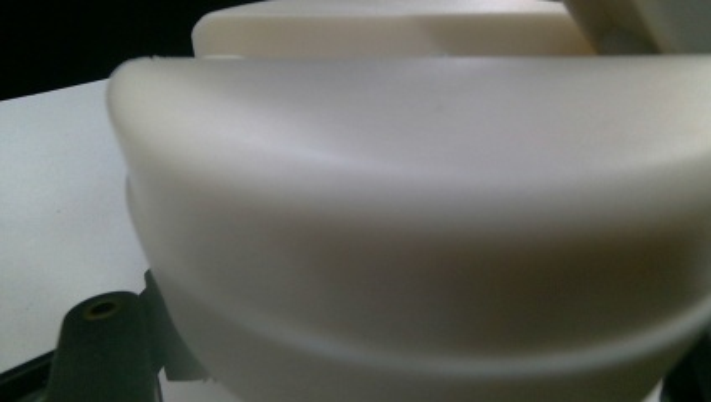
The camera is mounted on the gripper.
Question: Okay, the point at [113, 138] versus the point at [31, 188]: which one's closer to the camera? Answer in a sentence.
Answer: Looking at the point at [113, 138] and the point at [31, 188], what sits nearer the lens is the point at [31, 188].

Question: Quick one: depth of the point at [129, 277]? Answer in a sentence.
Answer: From the viewpoint of this photo, the point at [129, 277] is 163 mm away.

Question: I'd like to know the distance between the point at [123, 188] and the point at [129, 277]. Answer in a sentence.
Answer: The real-world distance between the point at [123, 188] and the point at [129, 277] is approximately 79 mm.

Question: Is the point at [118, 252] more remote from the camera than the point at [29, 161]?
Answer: no

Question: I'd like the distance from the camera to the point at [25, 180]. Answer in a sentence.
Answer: The distance between the lens and the point at [25, 180] is 225 mm.

